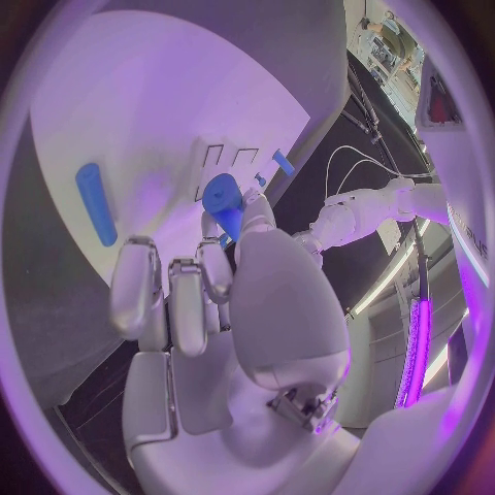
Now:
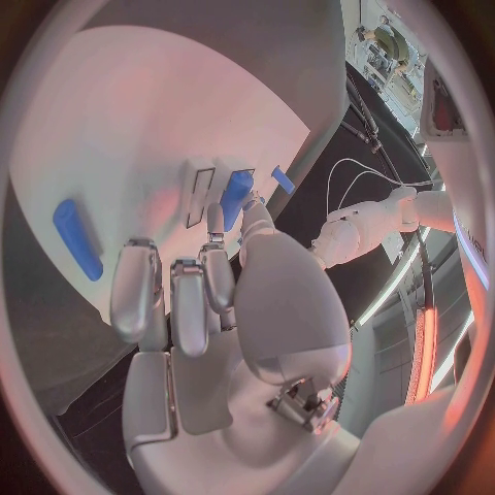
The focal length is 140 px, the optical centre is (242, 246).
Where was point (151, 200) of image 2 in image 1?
[164, 172]
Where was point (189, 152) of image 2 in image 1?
[200, 129]
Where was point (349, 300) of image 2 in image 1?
[345, 288]
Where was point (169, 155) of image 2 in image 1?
[184, 130]
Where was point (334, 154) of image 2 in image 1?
[334, 141]
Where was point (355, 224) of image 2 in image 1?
[351, 209]
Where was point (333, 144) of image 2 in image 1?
[333, 133]
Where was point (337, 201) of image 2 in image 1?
[336, 186]
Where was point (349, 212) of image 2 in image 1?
[346, 198]
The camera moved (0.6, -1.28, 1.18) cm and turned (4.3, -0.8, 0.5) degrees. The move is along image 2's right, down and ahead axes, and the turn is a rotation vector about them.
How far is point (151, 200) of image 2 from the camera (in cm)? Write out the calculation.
Same point in image 1: (164, 172)
Lens distortion: too large to triangulate
Estimated depth: about 8.9 cm
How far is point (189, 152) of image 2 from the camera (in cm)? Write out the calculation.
Same point in image 1: (200, 129)
Lens distortion: too large to triangulate
Estimated depth: about 8.9 cm
